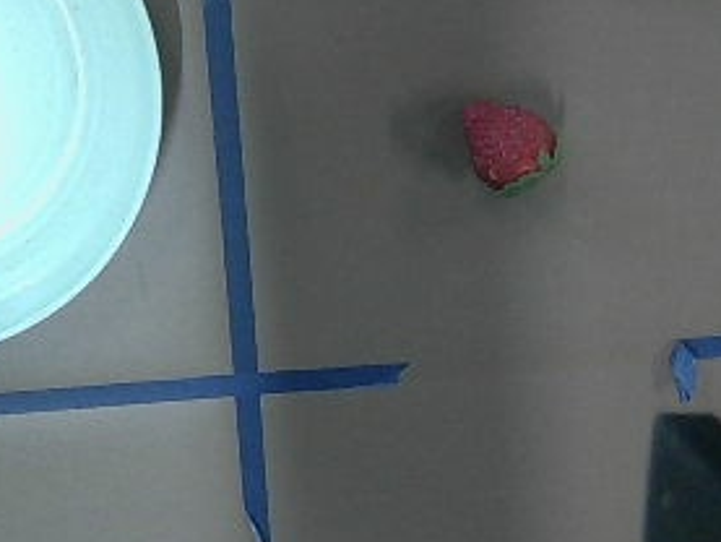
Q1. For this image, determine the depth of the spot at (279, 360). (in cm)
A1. 48.3 centimeters.

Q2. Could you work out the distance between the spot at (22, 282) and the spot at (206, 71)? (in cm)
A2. It comes to 10.3 centimeters.

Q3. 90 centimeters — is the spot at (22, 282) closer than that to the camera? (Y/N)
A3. Y

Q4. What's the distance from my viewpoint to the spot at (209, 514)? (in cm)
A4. That's 50.8 centimeters.

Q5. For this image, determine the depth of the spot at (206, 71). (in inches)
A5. The camera is 16.9 inches from the spot at (206, 71).

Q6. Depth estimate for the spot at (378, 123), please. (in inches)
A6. Approximately 17.6 inches.

